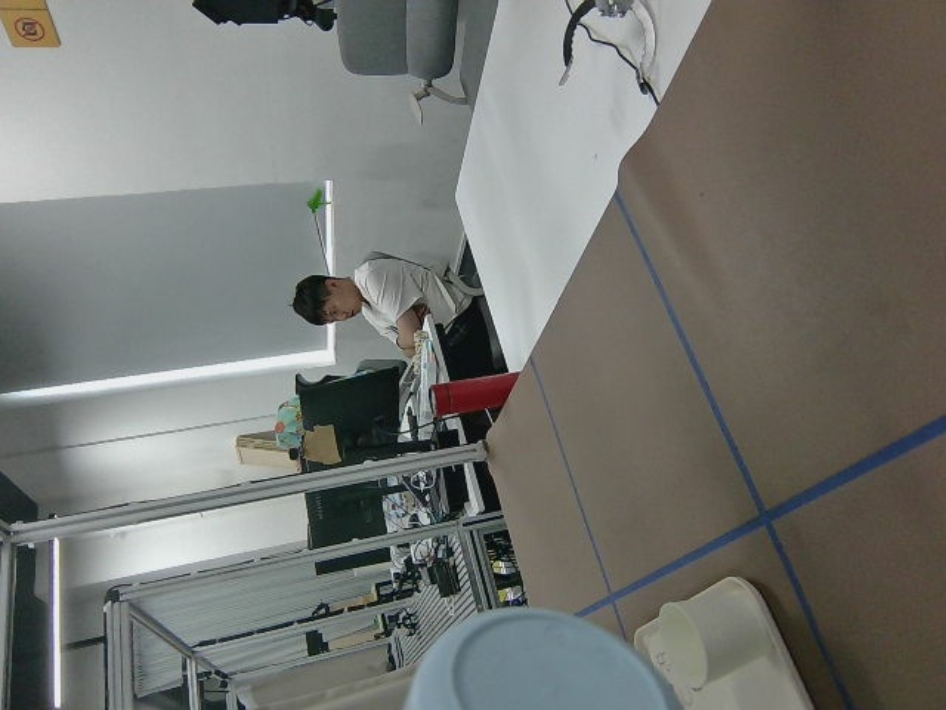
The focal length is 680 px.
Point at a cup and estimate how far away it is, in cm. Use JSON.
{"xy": [714, 632], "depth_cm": 61.2}
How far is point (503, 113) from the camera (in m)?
1.393
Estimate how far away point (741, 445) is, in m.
0.648
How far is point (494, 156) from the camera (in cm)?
147.3
